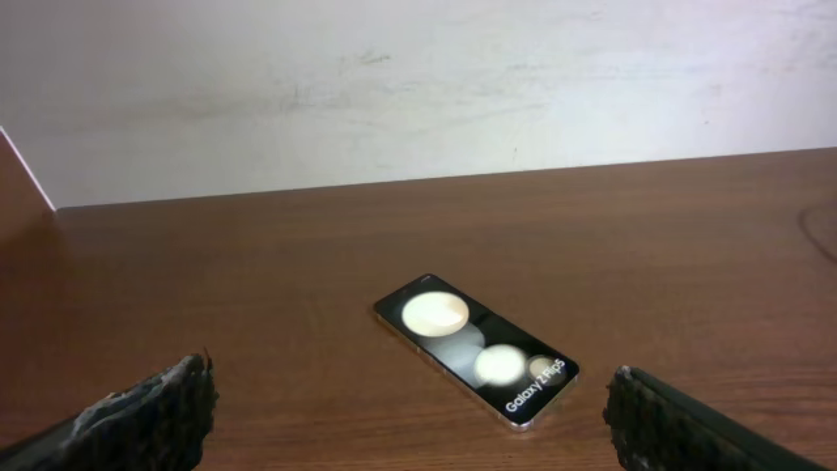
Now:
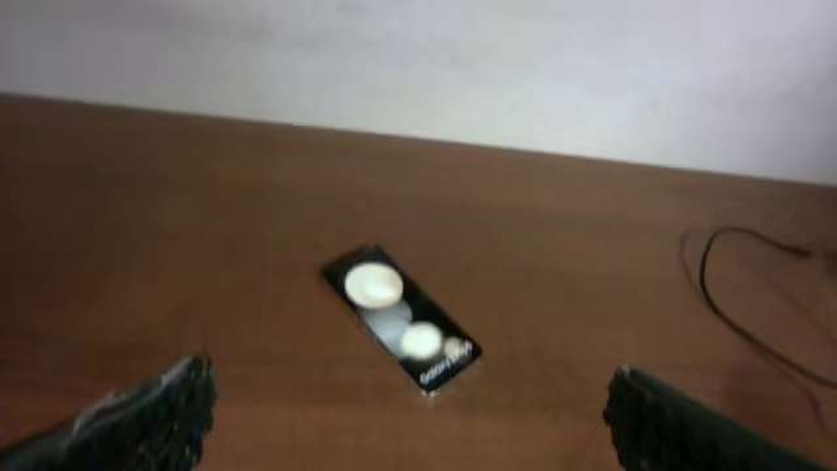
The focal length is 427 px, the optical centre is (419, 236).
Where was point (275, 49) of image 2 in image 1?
[311, 114]
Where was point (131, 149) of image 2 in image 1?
[187, 229]
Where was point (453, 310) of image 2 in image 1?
[533, 329]
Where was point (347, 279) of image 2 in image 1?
[404, 312]
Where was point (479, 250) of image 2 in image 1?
[550, 264]
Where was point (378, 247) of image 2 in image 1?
[434, 276]
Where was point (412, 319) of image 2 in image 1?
[485, 344]
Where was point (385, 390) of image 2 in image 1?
[464, 427]
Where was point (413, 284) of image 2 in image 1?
[481, 307]
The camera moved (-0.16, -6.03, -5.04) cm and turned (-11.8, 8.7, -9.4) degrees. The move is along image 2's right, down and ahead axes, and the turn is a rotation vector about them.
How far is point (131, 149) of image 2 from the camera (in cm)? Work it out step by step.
Match in image 1: (187, 229)
Lens distortion: small
Without the rotation = (187, 229) rotated by (11.8, -8.7, 9.4) degrees = (97, 84)
Parallax in y = 84 - 149 = -65 px
Pixels from centre = 84 - 236 = -152 px
Depth = (focal length × move down - pixels from centre × move ahead) / parallax = (427 × (-6.03) - (-152) × (-5.04)) / (-65) = (-2574.81 - 766.08) / (-65) = -3340.89 / (-65) = 51.4 cm
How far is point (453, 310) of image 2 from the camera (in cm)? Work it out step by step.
Match in image 1: (533, 329)
Lens distortion: small
Without the rotation = (533, 329) rotated by (11.8, -8.7, 9.4) degrees = (455, 250)
Parallax in y = 250 - 310 = -60 px
Pixels from centre = 250 - 236 = 14 px
Depth = (focal length × move down - pixels from centre × move ahead) / parallax = (427 × (-6.03) - 14 × (-5.04)) / (-60) = (-2574.81 - (-70.56)) / (-60) = -2504.25 / (-60) = 41.7 cm
